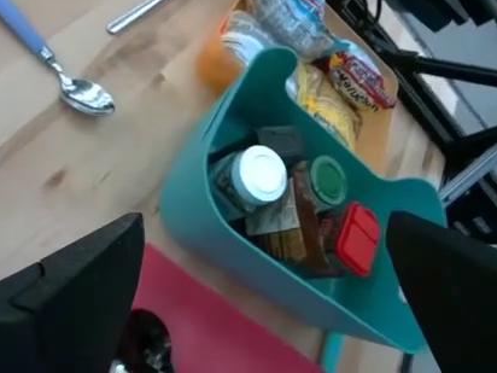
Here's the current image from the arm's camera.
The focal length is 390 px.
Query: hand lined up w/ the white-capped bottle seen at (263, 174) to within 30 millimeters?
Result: Nope
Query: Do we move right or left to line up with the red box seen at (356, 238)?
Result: Right
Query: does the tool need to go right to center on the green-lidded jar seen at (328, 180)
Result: Yep
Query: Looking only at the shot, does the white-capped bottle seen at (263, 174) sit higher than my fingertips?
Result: Yep
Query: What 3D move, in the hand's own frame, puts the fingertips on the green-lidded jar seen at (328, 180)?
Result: 73 millimeters right / 78 millimeters down / 219 millimeters forward
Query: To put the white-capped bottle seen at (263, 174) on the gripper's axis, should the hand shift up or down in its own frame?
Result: Down
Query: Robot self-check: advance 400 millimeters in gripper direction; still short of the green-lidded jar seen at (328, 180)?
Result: Nope
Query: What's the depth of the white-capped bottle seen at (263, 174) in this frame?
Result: 301 millimeters
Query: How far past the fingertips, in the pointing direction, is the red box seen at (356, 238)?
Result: 233 millimeters
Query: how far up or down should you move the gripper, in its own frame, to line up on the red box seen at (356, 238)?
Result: 145 millimeters down
